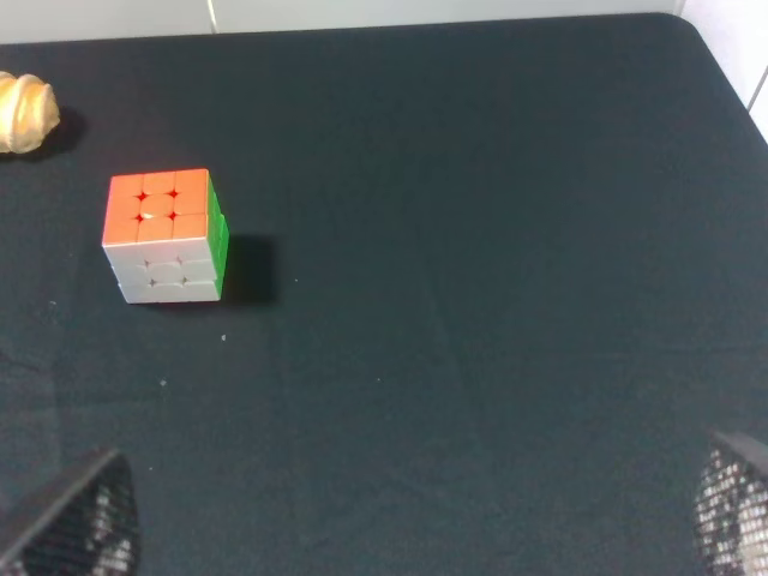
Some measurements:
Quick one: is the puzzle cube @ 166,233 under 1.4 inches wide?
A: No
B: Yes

A

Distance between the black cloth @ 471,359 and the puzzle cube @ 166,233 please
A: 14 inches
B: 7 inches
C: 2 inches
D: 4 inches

B

